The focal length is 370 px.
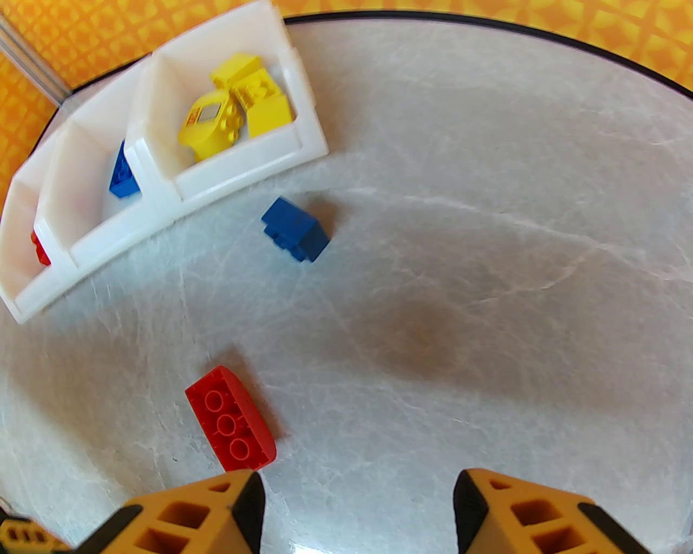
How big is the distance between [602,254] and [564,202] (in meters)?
0.045

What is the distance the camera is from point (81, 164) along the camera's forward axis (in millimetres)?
264

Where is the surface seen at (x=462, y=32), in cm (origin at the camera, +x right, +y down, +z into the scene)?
(11.5, -27.0, 28.0)

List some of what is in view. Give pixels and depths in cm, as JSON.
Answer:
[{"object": "lone red brick", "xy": [229, 426], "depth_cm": 19.6}]

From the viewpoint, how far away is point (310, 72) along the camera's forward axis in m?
0.291

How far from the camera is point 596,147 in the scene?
22.1 centimetres

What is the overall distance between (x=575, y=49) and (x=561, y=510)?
16.50 inches

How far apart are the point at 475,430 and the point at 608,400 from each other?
9.2 centimetres

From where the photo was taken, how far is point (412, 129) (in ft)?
0.824

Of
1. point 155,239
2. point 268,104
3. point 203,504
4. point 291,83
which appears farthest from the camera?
point 155,239

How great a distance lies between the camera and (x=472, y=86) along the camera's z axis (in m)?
0.256

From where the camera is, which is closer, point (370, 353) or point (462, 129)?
point (370, 353)

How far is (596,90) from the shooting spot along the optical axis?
236 millimetres

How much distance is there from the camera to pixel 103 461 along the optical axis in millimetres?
222

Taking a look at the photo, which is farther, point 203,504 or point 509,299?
point 509,299

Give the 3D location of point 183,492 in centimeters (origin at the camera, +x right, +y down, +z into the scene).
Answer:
(-3.8, 4.5, 6.7)

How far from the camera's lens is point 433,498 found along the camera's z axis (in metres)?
0.181

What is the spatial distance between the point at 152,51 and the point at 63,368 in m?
0.469
